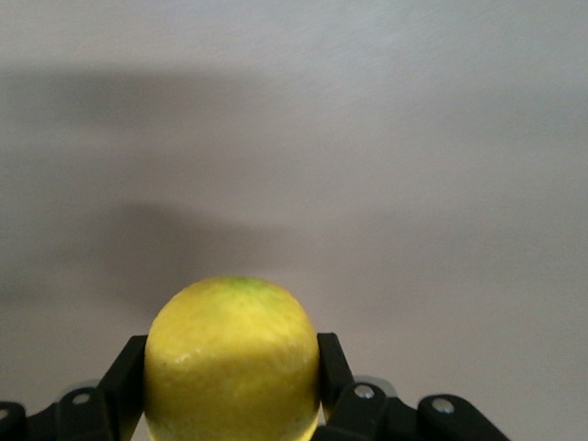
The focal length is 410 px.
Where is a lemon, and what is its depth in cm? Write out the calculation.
Location: (233, 352)
Edges: (145, 364), (318, 364)
Size in pixels = 318 - 145 = 173 px
Physical size ≈ 5.6 cm
Distance = focal length × physical size / size in pixels = 410 × 5.6 / 173 = 13.3 cm
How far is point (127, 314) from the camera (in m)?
0.269
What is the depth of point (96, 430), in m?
0.092
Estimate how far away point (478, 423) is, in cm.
9.7
